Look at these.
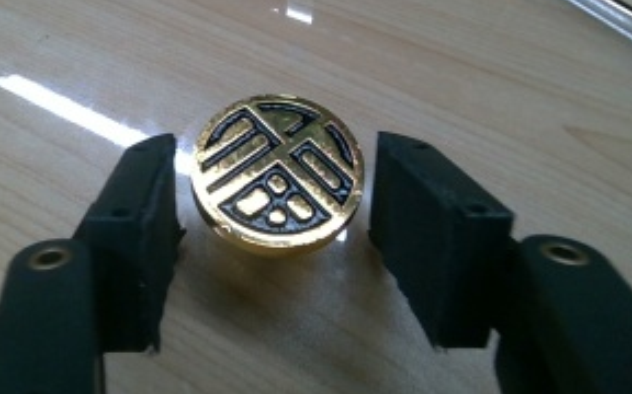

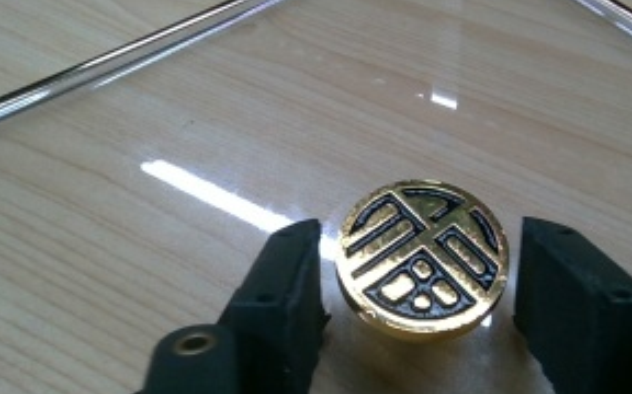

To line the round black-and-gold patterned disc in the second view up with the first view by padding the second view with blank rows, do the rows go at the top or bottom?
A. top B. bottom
B

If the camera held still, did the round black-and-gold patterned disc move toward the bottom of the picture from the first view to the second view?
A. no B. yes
B

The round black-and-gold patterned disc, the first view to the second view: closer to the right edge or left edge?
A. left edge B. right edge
B

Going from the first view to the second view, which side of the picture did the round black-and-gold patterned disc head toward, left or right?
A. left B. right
B

